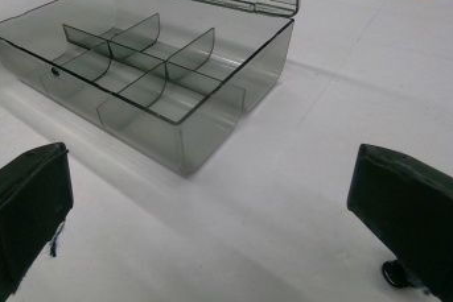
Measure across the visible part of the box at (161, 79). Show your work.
Physical span: about 18.7 cm
Edges: (21, 79), (278, 79)
Apparent span = 278 - 21 = 257 px
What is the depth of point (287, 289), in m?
0.116
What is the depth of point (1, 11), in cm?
34.5
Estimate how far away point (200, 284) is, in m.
0.120
